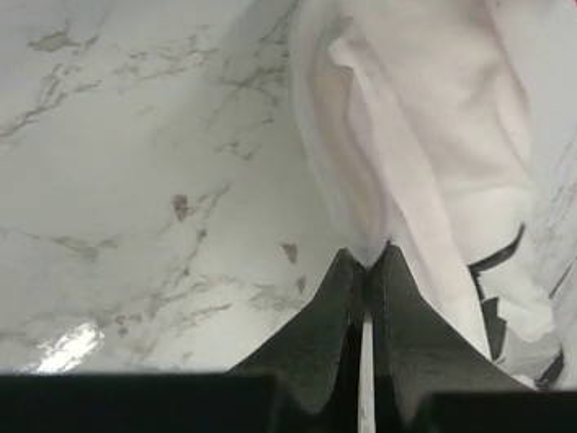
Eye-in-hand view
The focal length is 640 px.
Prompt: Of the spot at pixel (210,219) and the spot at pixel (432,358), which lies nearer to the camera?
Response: The spot at pixel (432,358).

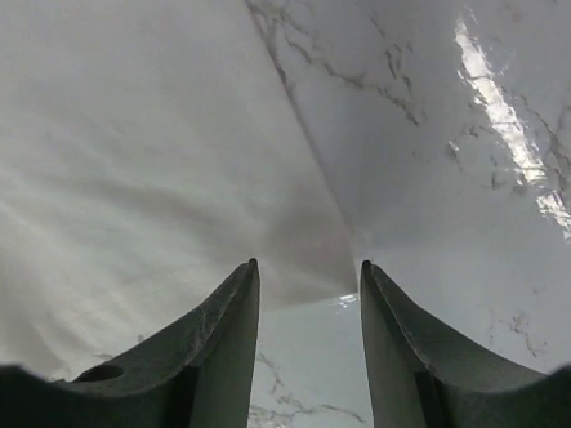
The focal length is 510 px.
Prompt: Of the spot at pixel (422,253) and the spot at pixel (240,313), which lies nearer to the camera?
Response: The spot at pixel (240,313).

